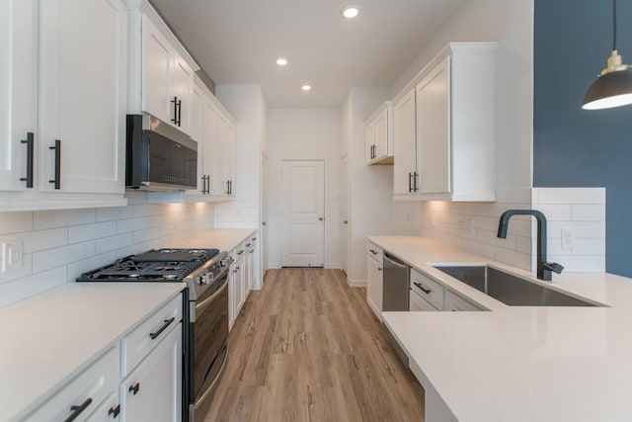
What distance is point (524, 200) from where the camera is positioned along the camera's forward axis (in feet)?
6.14

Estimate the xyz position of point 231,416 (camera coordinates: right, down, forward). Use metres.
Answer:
(-0.52, 1.26, 1.87)

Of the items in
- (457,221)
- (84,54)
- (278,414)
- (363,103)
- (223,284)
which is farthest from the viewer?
(363,103)

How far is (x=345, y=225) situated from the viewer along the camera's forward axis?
5266 millimetres

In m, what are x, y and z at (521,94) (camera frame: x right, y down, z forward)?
(1.29, -0.73, 1.91)

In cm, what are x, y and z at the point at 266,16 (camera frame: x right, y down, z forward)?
(-45, -176, 277)

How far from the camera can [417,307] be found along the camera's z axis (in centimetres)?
211

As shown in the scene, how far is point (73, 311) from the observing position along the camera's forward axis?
46.8 inches

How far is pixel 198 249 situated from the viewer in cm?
245

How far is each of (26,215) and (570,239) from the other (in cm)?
279

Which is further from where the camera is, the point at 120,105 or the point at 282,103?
the point at 282,103

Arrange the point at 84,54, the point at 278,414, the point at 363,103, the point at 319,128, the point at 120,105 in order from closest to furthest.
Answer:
the point at 84,54 < the point at 120,105 < the point at 278,414 < the point at 363,103 < the point at 319,128

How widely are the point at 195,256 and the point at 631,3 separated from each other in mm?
2995

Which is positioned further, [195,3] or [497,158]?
[195,3]

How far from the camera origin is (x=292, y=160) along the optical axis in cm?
576

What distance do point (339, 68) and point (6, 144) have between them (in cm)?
361

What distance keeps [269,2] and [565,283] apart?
289 centimetres

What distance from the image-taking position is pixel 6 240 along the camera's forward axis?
1.24m

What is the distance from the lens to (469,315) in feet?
3.73

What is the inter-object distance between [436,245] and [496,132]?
45.0 inches

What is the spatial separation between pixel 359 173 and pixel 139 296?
144 inches

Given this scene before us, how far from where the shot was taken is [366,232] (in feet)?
15.2

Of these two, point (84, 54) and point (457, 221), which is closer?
point (84, 54)
